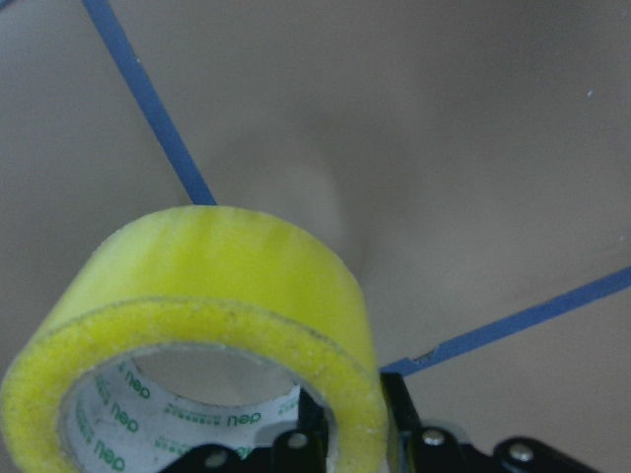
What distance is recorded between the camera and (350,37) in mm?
194

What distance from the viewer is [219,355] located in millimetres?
234

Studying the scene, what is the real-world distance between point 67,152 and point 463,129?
0.180 metres

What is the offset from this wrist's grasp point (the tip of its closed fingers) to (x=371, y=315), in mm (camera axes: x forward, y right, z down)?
(65, 15, -19)

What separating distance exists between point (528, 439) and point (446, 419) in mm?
140

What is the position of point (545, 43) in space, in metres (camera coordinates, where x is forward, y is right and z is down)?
(0.191, 0.095, -0.081)

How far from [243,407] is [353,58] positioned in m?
0.150

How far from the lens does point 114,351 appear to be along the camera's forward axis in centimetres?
11.0

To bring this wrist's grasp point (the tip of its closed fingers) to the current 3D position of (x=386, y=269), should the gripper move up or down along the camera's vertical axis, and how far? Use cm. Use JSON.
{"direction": "up", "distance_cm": 4.2}

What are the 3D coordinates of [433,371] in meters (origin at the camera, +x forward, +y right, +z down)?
(0.231, 0.058, 0.068)

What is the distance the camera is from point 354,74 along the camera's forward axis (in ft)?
0.647

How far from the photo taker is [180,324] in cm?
10.5

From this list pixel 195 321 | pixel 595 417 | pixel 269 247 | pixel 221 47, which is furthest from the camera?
pixel 595 417

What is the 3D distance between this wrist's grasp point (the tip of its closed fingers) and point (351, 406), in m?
0.038

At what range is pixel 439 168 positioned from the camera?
206 mm

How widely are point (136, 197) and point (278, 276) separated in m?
0.127

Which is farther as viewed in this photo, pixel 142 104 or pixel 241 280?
pixel 142 104

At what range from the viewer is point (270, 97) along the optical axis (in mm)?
201

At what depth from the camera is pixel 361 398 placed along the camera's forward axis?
0.123m

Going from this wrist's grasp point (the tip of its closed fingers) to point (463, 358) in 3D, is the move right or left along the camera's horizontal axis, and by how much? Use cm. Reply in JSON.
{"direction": "right", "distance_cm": 6.1}

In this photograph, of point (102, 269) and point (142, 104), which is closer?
point (102, 269)

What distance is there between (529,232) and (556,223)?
0.012m

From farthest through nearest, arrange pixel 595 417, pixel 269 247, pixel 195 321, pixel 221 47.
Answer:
pixel 595 417 → pixel 221 47 → pixel 269 247 → pixel 195 321

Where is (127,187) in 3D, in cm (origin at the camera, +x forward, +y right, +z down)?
(21.4, -8.9, -2.3)

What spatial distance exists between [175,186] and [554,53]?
0.175 m

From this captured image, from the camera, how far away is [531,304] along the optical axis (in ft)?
0.722

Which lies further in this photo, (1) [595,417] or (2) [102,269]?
(1) [595,417]
